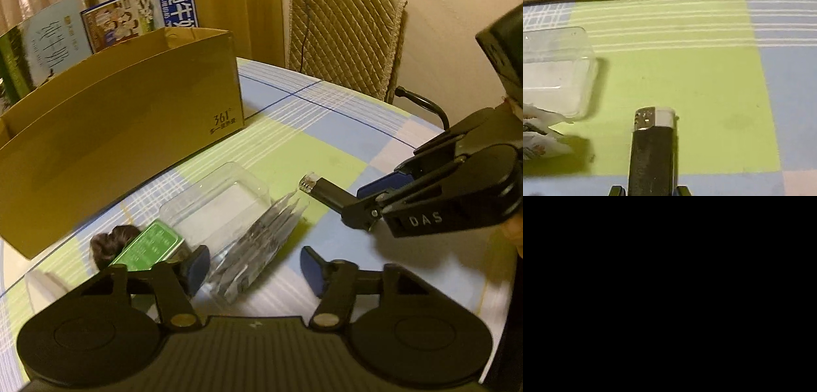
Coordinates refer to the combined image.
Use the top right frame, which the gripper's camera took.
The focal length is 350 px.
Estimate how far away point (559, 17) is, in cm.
28.2
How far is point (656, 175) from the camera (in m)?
0.152
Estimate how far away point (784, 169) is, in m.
0.175
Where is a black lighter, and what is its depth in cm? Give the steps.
Position in the image: (650, 180)
Edge pixels: (629, 178), (677, 180)
Size in pixels = sqrt((677 - 629)^2 + (180 - 178)^2) = 48 px
True size ≈ 2.2 cm
Depth = focal length * true size / size in pixels = 350 * 2.2 / 48 = 16.0 cm
